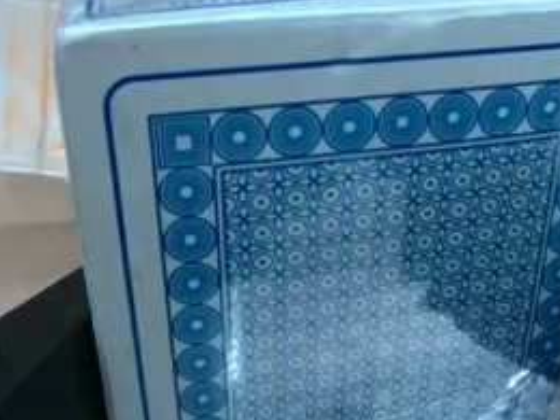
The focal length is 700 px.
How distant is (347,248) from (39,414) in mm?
35

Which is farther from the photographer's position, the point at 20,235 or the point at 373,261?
the point at 20,235

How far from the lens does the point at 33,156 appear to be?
27.1 centimetres

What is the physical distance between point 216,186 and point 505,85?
3.0 cm

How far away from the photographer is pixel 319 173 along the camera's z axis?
7.0cm

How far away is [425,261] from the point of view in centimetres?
7.8

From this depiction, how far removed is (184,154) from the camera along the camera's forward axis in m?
0.067

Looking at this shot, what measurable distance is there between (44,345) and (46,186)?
0.216 m

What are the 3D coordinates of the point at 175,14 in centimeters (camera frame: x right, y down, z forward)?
(-0.9, -1.7, 6.1)

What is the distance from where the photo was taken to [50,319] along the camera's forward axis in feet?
0.258

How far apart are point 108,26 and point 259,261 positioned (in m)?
0.029

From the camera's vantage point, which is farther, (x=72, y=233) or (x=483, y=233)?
(x=72, y=233)

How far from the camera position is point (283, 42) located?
0.205ft

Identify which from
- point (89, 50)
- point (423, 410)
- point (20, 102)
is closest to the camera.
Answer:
point (89, 50)

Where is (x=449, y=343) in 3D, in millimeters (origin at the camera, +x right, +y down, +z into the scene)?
(20, 16, 84)

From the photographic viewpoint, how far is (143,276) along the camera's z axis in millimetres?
74

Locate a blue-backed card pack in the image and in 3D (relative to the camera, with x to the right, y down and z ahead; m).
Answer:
[369, 248], at (0.010, 0.004, 0.076)

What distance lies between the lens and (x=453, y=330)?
0.084m
